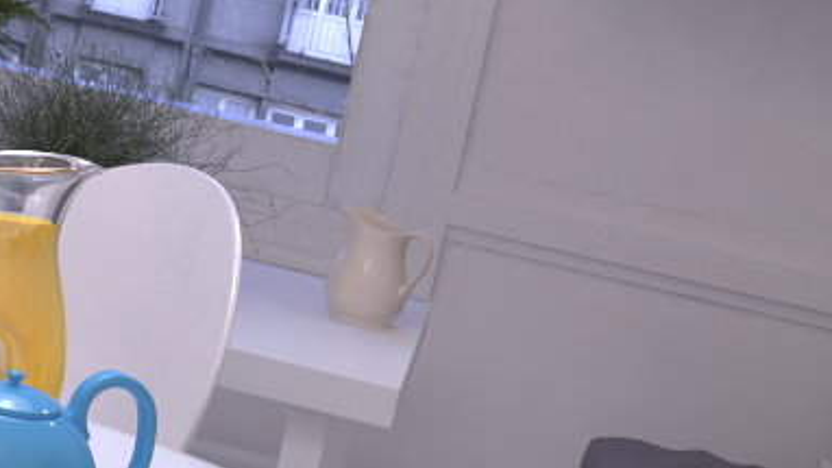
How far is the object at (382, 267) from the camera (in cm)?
270.6
